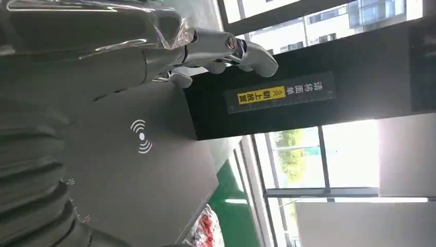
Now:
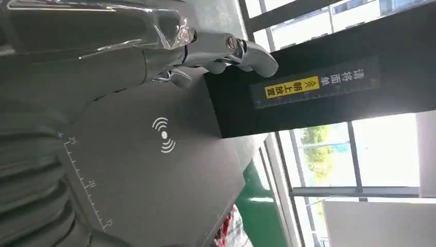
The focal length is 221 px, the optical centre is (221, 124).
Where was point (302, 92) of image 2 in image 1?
[270, 99]
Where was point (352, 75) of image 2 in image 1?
[313, 87]
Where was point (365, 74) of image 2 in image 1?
[323, 87]
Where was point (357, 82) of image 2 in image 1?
[315, 93]
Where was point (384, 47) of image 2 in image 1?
[339, 64]
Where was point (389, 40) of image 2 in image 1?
[342, 58]
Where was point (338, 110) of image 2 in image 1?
[300, 117]
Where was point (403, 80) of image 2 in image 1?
[353, 93]
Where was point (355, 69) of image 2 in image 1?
[315, 81]
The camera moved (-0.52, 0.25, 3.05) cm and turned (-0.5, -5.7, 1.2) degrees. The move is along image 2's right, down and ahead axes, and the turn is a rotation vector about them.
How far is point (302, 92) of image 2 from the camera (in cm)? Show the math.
In image 1: (270, 99)
Lens distortion: small
With the camera's turn undone = (270, 99) rotated by (0.5, 5.7, -1.2) degrees = (293, 95)
Disparity in x = 293 - 302 = -9 px, too small to triangulate
Depth ≈ 37.9 cm
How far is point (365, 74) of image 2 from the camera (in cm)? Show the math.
In image 1: (323, 87)
Lens distortion: small
With the camera's turn undone = (323, 87) rotated by (0.5, 5.7, -1.2) degrees = (350, 80)
Disparity in x = 350 - 365 = -15 px
Pixels from centre = 350 - 221 = 129 px
Depth = (focal length * move right - pixels from centre * move ahead) / disparity = (221 * (-0.52) - 129 * 3.05) / (-15) = (-114.92 - 393.45) / (-15) = -508.37 / (-15) = 33.9 cm
